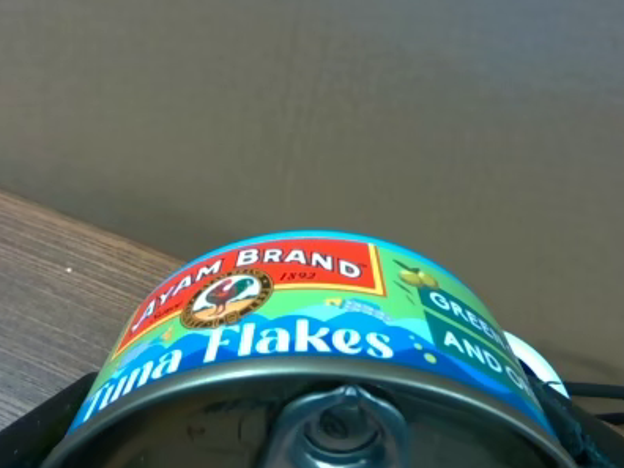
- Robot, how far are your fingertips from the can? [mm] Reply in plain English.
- The gap between the jaw tips and the can is about 40 mm.
